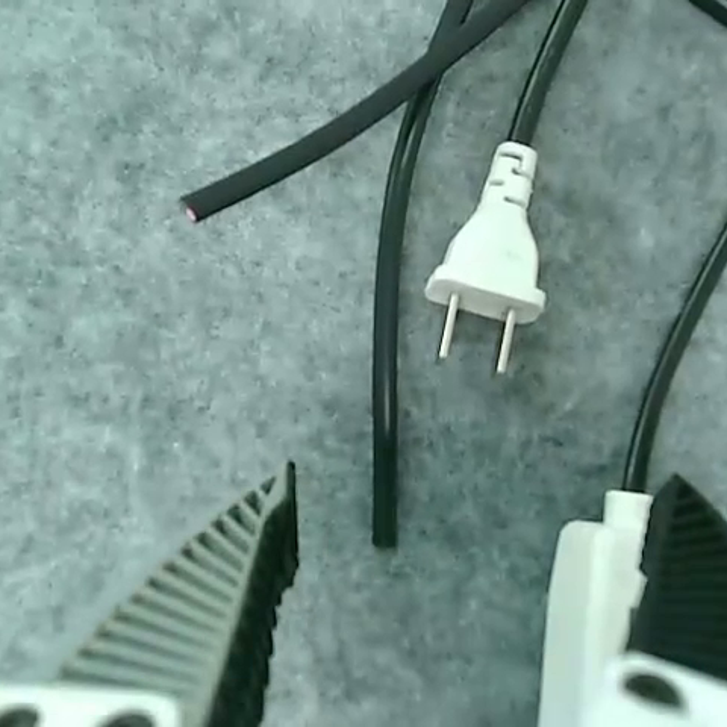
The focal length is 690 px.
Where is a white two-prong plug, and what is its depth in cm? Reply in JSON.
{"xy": [486, 276], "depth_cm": 13.6}
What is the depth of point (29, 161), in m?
0.139
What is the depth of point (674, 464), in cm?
15.2
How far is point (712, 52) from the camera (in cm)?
14.9
